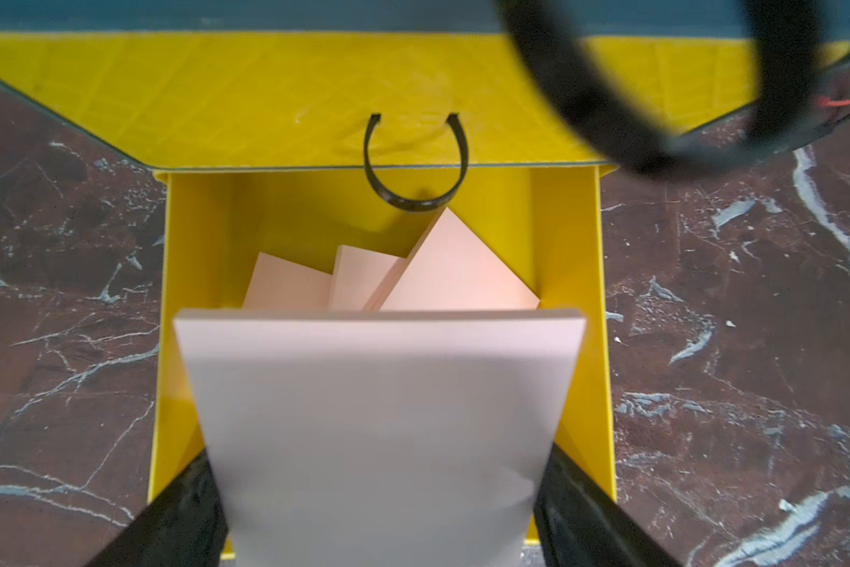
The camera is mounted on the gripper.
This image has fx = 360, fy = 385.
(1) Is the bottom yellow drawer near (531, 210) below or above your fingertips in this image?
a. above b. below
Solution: a
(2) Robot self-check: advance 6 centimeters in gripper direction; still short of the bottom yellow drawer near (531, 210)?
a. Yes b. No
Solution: a
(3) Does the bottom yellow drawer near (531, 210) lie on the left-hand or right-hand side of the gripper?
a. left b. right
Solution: b
